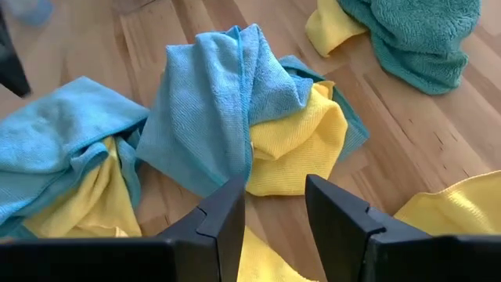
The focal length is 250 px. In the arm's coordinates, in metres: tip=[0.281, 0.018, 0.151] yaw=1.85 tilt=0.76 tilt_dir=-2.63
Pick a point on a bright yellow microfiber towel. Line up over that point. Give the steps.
Bright yellow microfiber towel: at (331, 27)
Where the gripper would land: (299, 217)
Gap right in the image ≈ 0.051 m
Gap up in the image ≈ 0.214 m
Image right, in the arm's axes = (cos(yaw), sin(yaw)) = (cos(1.85), sin(1.85)) = (-0.276, 0.961)
Image up, in the arm's axes = (-sin(yaw), cos(yaw)) = (-0.961, -0.276)
Move = gap right × image right + gap up × image up = 0.051 × (-0.276, 0.961) + 0.214 × (-0.961, -0.276) = (-0.220, -0.010) m
Target = tip + move = (0.281, 0.018) + (-0.220, -0.010) = (0.061, 0.008) m
Length of the move = √((-0.220)² + (-0.010)²) = 0.220 m
Lined up before moving (within 0.02 m)? 0.220 ≥ 0.02, so no
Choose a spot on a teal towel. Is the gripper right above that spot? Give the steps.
Teal towel: at (419, 28)
Where the gripper would land: (299, 217)
Gap right in the image ≈ 0.135 m
Gap up in the image ≈ 0.179 m
Image right, in the arm's axes = (cos(yaw), sin(yaw)) = (cos(1.85), sin(1.85)) = (-0.276, 0.961)
Image up, in the arm's axes = (-sin(yaw), cos(yaw)) = (-0.961, -0.276)
Move = gap right × image right + gap up × image up = 0.135 × (-0.276, 0.961) + 0.179 × (-0.961, -0.276) = (-0.209, 0.080) m
Target = tip + move = (0.281, 0.018) + (-0.209, 0.080) = (0.072, 0.098) m
Length of the move = √((-0.209)² + 0.080²) = 0.224 m
Lined up (within 0.02 m)? 0.224 ≥ 0.02, so no
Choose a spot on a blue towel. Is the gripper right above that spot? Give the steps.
Blue towel: at (55, 131)
Where the gripper would land: (299, 217)
Gap right in the image ≈ -0.268 m
Gap up in the image ≈ 0.090 m
Image right, in the arm's axes = (cos(yaw), sin(yaw)) = (cos(1.85), sin(1.85)) = (-0.276, 0.961)
Image up, in the arm's axes = (-sin(yaw), cos(yaw)) = (-0.961, -0.276)
Move = gap right × image right + gap up × image up = -0.268 × (-0.276, 0.961) + 0.090 × (-0.961, -0.276) = (-0.013, -0.282) m
Target = tip + move = (0.281, 0.018) + (-0.013, -0.282) = (0.268, -0.264) m
Length of the move = √((-0.013)² + (-0.282)²) = 0.282 m
Lined up (within 0.02 m)? 0.282 ≥ 0.02, so no
